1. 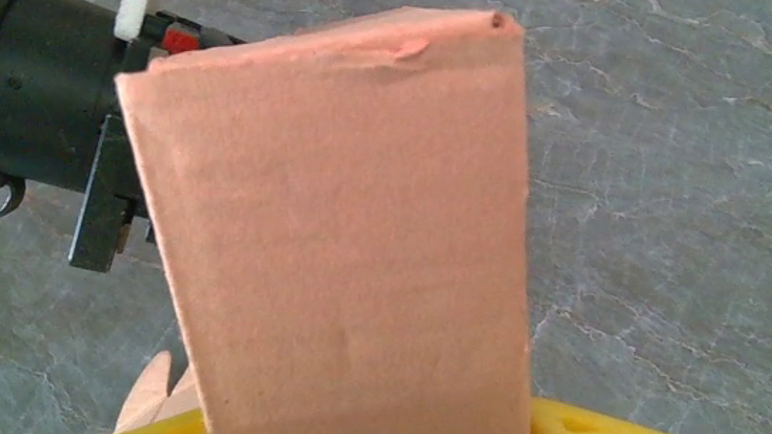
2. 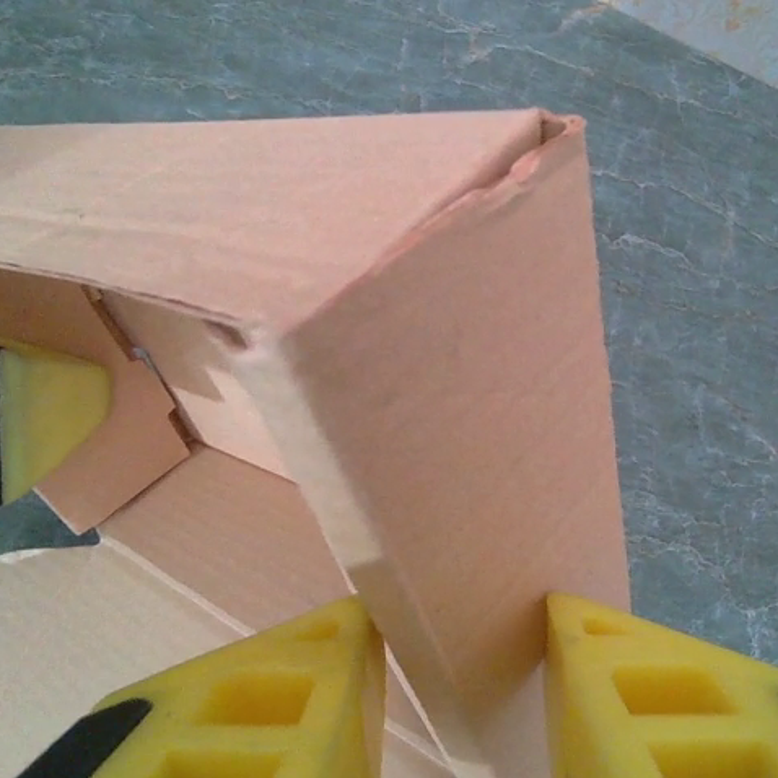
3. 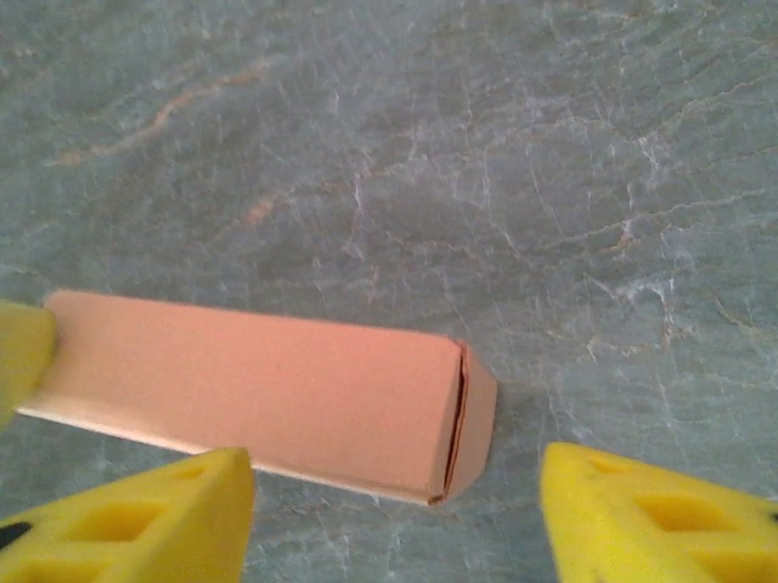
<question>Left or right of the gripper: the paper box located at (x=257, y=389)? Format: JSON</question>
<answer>{"estimate": "left"}</answer>
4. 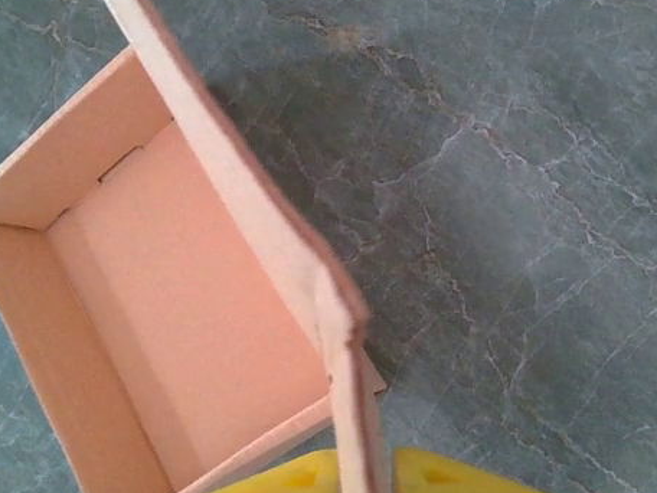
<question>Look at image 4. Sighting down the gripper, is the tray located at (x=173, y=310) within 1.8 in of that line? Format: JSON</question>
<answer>{"estimate": false}</answer>
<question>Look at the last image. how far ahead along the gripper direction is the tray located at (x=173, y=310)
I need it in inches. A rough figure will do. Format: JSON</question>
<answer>{"estimate_in": 5}</answer>
